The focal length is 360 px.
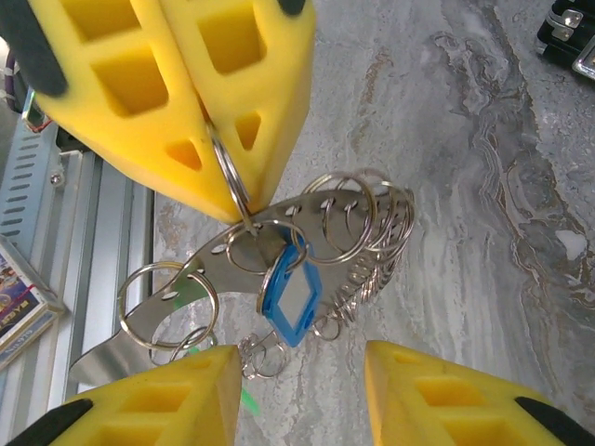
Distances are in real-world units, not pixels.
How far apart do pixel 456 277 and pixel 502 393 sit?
0.625 ft

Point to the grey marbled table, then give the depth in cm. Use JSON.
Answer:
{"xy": [465, 187], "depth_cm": 27.0}

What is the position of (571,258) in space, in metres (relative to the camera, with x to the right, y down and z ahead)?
(0.182, 0.024, 0.240)

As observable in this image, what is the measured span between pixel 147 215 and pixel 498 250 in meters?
0.260

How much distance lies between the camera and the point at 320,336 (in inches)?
9.15

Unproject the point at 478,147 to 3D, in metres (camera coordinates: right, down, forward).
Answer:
(0.141, -0.060, 0.284)

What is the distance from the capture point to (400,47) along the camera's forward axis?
1.114 feet

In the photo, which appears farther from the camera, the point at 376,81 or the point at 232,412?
the point at 376,81

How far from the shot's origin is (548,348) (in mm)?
218

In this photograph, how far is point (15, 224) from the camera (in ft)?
0.956

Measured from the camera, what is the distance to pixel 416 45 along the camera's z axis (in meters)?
0.339

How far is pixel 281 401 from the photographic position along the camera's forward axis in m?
0.218

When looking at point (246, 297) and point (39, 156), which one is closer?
point (246, 297)

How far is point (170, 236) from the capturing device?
0.899 feet

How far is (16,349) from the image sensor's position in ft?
0.780

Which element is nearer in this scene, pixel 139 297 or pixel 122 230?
pixel 139 297

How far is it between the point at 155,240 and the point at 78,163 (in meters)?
0.112

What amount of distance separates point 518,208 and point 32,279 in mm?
346
